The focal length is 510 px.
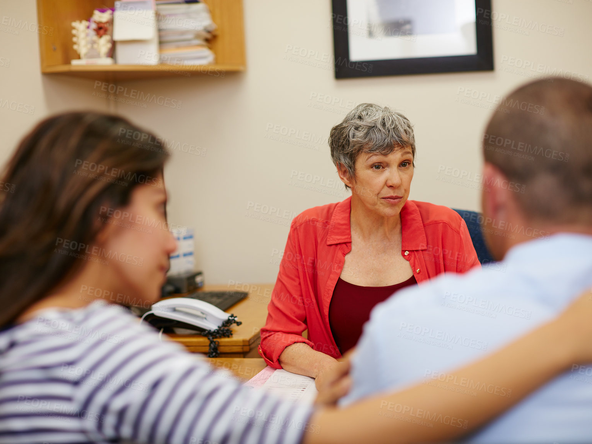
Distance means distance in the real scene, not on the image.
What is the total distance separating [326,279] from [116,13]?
154cm

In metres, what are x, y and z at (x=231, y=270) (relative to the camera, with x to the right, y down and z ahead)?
(-0.34, 0.25, 2.67)

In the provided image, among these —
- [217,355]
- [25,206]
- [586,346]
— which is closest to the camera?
[586,346]

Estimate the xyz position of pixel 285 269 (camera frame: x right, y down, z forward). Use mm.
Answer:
(-35, 158, 1700)

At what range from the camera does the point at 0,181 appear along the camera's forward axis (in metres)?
0.71

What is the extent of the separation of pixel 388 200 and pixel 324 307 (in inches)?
16.3

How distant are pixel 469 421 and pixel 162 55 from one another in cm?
219

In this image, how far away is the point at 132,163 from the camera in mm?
713

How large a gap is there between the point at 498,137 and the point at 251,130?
2.00m

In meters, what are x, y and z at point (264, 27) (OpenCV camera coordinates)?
(-0.15, -0.95, 2.49)

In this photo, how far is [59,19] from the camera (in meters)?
2.20

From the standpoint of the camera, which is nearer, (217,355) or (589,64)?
(217,355)

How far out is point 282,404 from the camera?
62 cm

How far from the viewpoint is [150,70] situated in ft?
7.50

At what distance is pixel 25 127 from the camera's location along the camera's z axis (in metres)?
2.01

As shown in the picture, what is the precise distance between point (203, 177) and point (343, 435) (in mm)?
2166

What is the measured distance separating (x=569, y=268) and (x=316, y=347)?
119 centimetres

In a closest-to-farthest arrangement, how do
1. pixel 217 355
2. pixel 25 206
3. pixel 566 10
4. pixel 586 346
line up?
pixel 586 346 < pixel 25 206 < pixel 217 355 < pixel 566 10

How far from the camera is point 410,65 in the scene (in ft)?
7.78

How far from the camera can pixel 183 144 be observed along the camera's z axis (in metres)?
2.64

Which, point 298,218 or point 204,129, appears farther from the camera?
point 204,129

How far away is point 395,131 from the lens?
1675 millimetres

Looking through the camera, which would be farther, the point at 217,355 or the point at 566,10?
the point at 566,10
